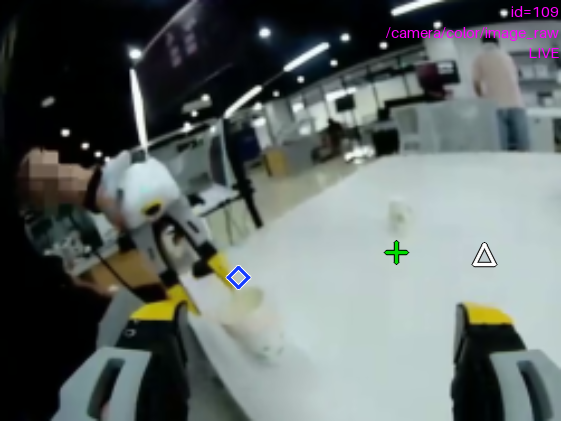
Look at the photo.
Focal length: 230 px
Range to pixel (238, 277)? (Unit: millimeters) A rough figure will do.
about 555 millimetres

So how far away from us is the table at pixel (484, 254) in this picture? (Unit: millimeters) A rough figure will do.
about 291 millimetres

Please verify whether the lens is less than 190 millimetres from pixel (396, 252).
no

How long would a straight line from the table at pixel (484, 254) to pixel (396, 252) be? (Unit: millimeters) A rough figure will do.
about 179 millimetres

